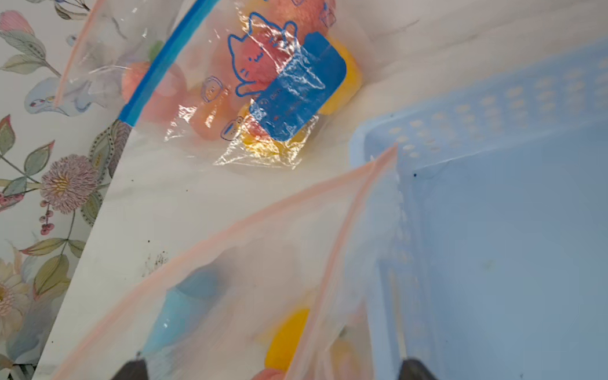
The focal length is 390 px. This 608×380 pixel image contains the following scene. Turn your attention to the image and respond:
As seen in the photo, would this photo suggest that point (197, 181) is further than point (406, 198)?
Yes

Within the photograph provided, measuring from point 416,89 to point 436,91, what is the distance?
1.8cm

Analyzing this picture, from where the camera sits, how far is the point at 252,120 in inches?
13.91

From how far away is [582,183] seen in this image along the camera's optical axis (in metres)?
0.273

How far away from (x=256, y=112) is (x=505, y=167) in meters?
0.204

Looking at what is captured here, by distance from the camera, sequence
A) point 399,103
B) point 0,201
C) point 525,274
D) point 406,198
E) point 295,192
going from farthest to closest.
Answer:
point 0,201, point 295,192, point 399,103, point 406,198, point 525,274

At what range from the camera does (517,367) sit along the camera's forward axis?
0.269 metres

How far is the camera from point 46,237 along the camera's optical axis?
590 millimetres

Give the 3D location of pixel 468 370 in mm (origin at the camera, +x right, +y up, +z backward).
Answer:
(109, -113, -282)

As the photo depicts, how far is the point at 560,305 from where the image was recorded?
0.869 feet

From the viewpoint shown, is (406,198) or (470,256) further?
(406,198)

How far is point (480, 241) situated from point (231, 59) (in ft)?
0.788

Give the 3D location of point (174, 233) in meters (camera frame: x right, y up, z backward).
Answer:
(-0.164, -0.049, -0.475)

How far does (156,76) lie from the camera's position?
310 mm

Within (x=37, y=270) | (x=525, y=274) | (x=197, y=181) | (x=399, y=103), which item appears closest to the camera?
(x=525, y=274)

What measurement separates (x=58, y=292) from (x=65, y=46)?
0.376 meters

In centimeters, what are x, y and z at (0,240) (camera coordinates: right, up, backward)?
(-44.9, -7.0, -54.0)

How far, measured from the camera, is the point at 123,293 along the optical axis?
1.629 feet

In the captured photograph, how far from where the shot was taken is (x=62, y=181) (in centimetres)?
58.7

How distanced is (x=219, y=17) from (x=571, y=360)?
0.339 metres

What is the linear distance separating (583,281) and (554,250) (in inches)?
0.86

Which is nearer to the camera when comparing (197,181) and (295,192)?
(295,192)

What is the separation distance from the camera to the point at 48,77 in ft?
1.750
